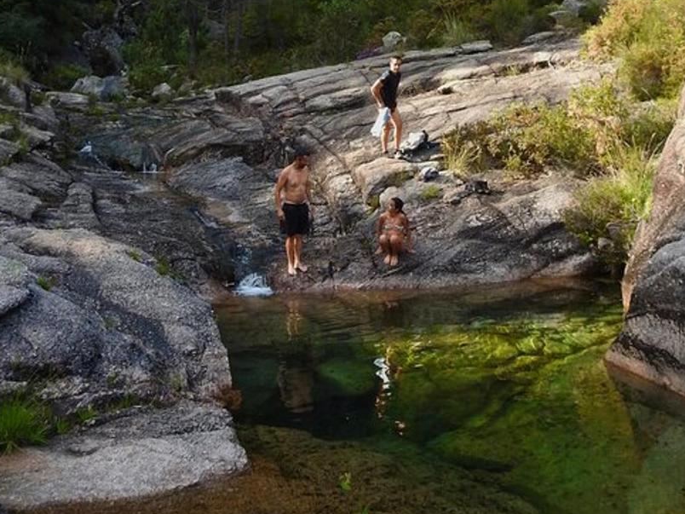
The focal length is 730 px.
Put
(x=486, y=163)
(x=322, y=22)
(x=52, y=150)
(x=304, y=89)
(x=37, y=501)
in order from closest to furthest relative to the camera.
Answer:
1. (x=37, y=501)
2. (x=486, y=163)
3. (x=52, y=150)
4. (x=304, y=89)
5. (x=322, y=22)

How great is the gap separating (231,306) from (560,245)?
563cm

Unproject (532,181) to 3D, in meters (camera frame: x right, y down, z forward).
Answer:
(3.58, -1.42, 13.62)

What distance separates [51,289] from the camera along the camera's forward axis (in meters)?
7.63

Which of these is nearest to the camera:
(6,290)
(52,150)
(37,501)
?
(37,501)

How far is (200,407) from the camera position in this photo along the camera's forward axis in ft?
22.7

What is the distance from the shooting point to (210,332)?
27.0ft

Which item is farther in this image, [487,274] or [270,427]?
[487,274]

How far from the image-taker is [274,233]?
576 inches

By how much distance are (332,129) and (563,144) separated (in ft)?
20.6

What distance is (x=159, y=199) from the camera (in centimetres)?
1569

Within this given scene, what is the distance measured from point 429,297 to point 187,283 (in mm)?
3958

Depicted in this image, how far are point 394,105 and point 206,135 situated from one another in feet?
23.6

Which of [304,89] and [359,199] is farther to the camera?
[304,89]

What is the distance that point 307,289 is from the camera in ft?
42.0

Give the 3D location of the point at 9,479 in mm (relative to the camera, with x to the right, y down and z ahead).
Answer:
(-2495, 1671, 5515)

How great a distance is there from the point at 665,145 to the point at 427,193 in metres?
4.27

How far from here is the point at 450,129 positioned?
1568 cm

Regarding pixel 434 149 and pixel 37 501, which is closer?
pixel 37 501

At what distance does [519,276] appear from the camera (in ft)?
39.7

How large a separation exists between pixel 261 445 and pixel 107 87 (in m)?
30.1

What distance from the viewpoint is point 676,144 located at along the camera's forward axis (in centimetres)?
1055

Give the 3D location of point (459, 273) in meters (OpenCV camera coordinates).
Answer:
(1.98, 0.27, 12.25)
